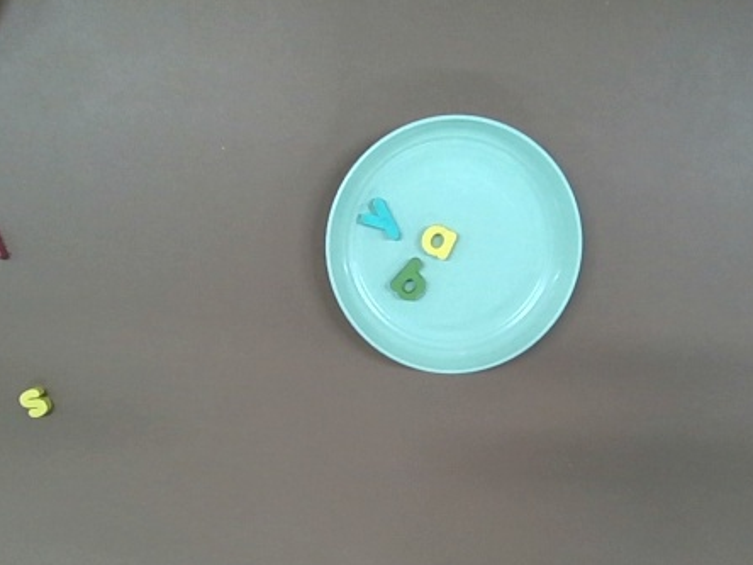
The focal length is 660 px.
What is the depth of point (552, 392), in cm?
56.3
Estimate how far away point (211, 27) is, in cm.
48.9
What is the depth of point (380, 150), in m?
0.49
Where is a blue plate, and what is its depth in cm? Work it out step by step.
Position in the image: (472, 175)
Opposite edges: (453, 116), (453, 372)
Apparent span = 372 - 116 = 256 px
True span ≈ 19.8 cm
Distance = focal length × true span / apparent span = 660 × 19.8 / 256 = 51.0 cm
